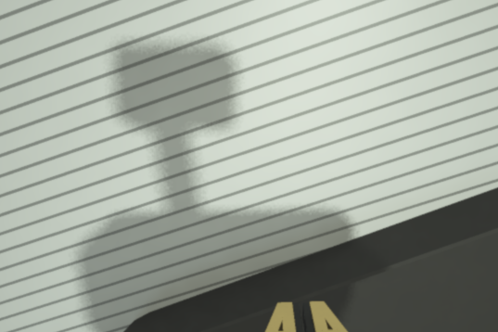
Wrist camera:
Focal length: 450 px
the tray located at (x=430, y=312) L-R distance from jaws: 0.091 m to the right.
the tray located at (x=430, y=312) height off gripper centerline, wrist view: 0.084 m down.
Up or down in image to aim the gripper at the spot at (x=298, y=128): Up.
